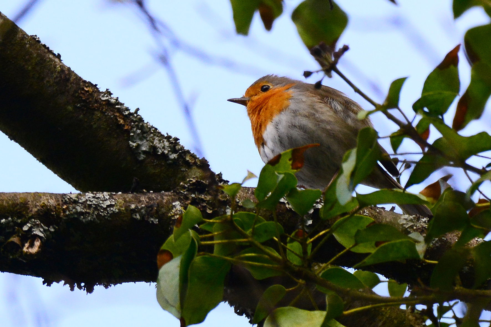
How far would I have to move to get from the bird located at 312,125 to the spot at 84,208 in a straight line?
Just about 0.160 m.
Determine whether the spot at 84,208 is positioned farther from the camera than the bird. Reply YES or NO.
NO
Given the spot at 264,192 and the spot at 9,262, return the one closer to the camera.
The nearer one is the spot at 264,192.
